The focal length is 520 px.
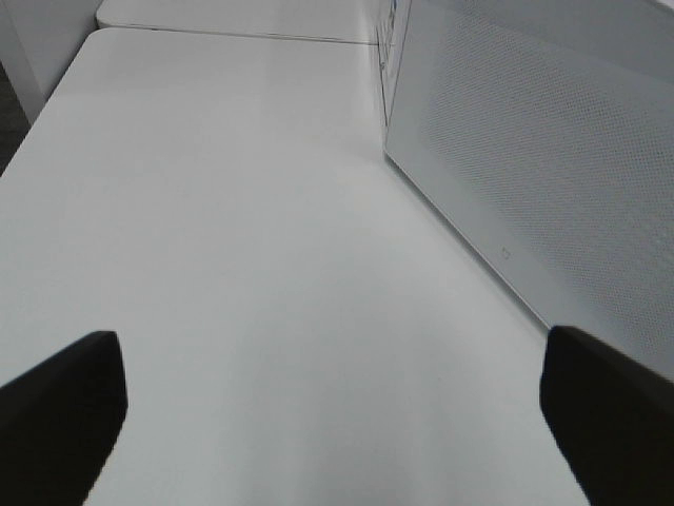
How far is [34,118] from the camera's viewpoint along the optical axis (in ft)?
1.94

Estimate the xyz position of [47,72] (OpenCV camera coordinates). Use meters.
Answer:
(-0.316, -0.174, 0.578)

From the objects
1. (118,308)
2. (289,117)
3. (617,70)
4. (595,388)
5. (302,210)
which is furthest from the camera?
(289,117)

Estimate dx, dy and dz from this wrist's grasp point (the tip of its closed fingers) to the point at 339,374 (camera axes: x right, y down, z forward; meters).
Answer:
(0.003, 0.070, 0.248)

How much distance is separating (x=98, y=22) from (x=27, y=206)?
0.34 meters

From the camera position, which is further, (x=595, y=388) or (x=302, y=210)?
(x=302, y=210)

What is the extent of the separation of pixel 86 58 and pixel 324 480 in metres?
0.55

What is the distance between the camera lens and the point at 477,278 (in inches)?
17.27

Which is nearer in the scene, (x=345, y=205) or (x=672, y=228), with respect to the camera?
(x=672, y=228)

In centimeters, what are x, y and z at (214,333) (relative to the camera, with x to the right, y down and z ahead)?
(-8.9, 7.6, 38.4)

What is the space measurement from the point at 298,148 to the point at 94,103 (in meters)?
0.23

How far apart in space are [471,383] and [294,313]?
0.456ft

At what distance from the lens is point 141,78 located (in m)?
0.60

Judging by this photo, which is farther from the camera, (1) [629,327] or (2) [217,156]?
(2) [217,156]

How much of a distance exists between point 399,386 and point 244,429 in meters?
0.11

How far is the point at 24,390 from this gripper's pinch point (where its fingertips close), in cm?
6.2

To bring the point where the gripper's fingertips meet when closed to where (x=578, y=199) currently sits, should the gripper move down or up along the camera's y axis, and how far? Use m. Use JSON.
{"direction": "up", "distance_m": 0.051}

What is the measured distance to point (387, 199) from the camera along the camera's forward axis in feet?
1.63

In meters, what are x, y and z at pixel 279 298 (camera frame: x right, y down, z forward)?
(-0.044, 0.054, 0.409)

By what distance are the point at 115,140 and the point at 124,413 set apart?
1.512 ft

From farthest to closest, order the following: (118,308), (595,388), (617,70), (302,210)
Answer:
(302,210) → (118,308) → (617,70) → (595,388)

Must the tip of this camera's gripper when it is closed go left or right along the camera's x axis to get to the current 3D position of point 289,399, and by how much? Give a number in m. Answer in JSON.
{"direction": "left", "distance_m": 0.031}

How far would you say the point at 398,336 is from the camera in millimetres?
394

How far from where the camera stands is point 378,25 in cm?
69.0

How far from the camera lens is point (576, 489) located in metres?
0.33

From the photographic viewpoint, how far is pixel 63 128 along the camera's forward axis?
534 millimetres

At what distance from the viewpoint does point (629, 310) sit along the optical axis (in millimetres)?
326
